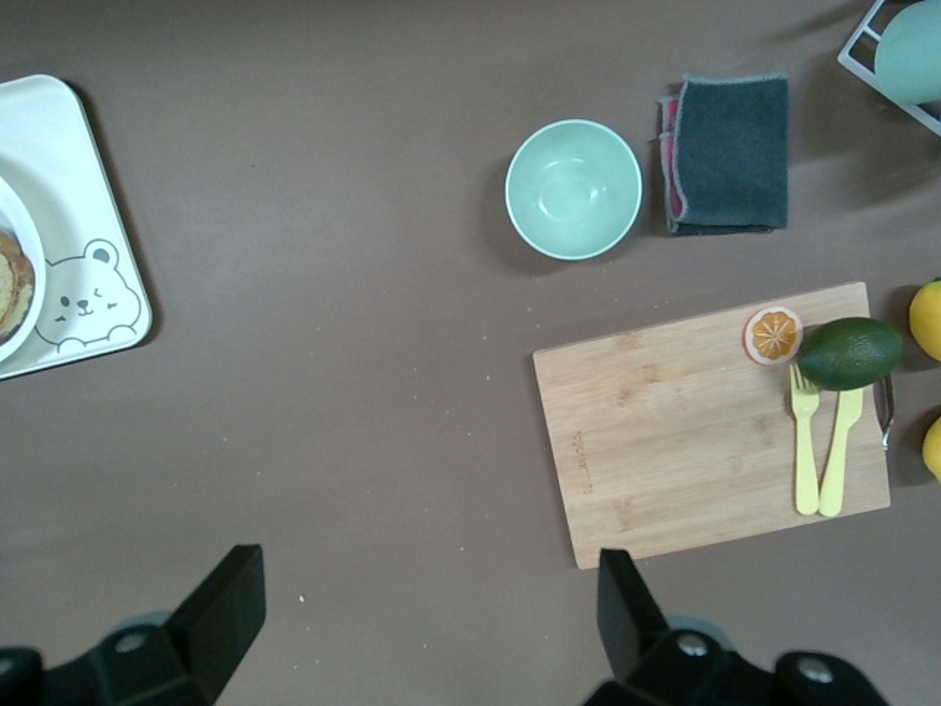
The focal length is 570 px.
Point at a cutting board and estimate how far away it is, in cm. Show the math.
Position in the image: (705, 427)
Edge pixels: (697, 316), (743, 537)
Size in pixels = sqrt((743 - 697)**2 + (537 - 316)**2) = 226 px
Real size ~ 23.8 cm
Depth = focal length * real size / size in pixels = 570 * 23.8 / 226 = 60.0 cm
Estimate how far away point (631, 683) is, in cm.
9.1
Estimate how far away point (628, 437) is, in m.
0.572
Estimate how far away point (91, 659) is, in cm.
10.2
